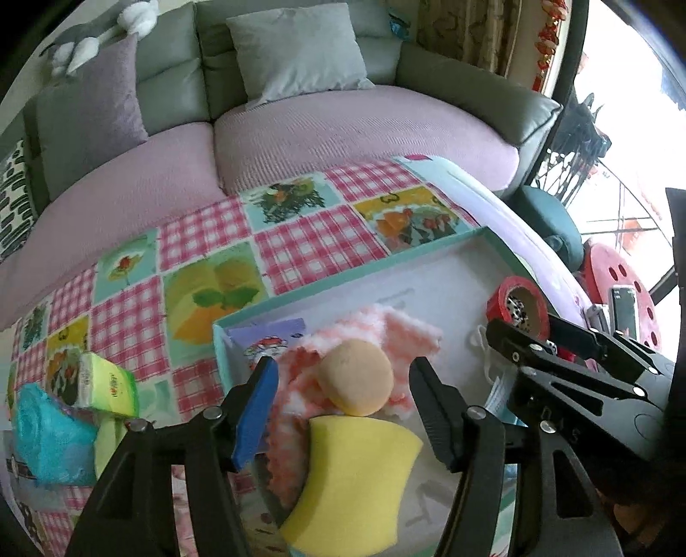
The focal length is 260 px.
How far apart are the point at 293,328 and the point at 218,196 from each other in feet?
1.01

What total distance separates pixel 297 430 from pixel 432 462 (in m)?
0.11

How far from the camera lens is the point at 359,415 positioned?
0.501ft

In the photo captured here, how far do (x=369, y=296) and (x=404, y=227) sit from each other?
109 millimetres

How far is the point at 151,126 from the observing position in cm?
52.3

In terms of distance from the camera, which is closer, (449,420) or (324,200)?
(449,420)

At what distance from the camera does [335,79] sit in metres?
0.57

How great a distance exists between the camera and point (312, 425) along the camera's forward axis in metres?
0.14

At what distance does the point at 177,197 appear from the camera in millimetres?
352

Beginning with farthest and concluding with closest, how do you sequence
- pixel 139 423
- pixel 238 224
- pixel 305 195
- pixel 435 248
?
pixel 305 195 > pixel 238 224 > pixel 435 248 > pixel 139 423

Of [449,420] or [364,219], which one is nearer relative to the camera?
[449,420]

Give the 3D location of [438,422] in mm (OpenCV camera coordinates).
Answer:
(33, 43, 78)

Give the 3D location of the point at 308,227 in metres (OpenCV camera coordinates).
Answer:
(-0.038, -0.078, 0.293)

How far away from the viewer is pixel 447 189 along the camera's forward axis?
338 mm

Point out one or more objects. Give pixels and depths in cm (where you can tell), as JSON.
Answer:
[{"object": "tape", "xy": [521, 306], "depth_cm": 16.2}, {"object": "green pack", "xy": [109, 384]}, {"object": "blue bag", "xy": [47, 433]}, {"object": "checked cloth", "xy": [309, 249], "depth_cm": 27.6}, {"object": "pink cloth", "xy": [412, 334], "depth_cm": 19.6}, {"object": "puff", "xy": [358, 377], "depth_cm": 15.7}]

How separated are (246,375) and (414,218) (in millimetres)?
251

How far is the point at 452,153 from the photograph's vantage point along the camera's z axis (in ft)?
1.59

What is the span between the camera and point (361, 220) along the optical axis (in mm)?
299
